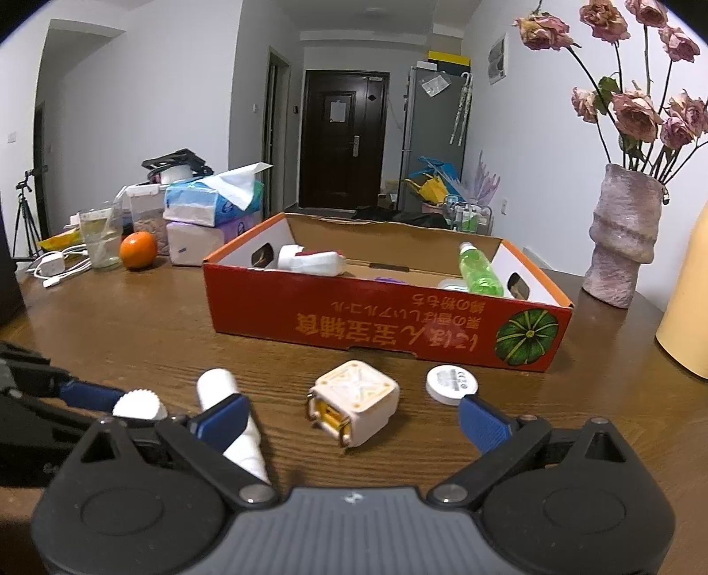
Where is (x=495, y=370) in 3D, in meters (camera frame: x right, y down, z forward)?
(0.127, 0.046, 0.277)

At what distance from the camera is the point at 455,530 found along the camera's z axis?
4.5 cm

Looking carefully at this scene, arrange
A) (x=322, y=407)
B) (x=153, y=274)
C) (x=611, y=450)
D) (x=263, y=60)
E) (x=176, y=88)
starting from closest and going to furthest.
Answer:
(x=611, y=450) < (x=322, y=407) < (x=153, y=274) < (x=176, y=88) < (x=263, y=60)

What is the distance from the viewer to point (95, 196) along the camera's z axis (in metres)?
2.456

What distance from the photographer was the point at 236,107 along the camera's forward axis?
88.78 inches

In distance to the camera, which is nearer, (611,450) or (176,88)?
(611,450)

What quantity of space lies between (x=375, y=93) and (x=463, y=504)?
489.4 cm

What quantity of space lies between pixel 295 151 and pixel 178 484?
478.3 cm

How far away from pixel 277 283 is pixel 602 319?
462 mm

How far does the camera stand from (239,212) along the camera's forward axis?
449 millimetres

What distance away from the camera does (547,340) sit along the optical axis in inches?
10.13

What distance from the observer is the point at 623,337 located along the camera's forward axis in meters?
0.354

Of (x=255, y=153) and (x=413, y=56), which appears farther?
(x=413, y=56)

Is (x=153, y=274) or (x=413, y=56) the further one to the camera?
(x=413, y=56)

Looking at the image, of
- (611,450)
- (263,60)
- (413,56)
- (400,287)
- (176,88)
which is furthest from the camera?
(413,56)

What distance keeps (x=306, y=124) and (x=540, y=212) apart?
3.922 m

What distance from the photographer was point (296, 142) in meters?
4.075

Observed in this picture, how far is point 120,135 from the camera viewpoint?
7.132ft

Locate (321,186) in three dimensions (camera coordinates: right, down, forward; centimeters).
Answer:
(-48.7, -191.4, 449.4)

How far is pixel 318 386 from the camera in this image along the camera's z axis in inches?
7.85

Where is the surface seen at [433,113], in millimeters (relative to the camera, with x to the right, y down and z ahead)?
(699, -1836, 2470)

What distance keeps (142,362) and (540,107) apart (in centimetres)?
174.8

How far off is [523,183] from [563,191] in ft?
1.402
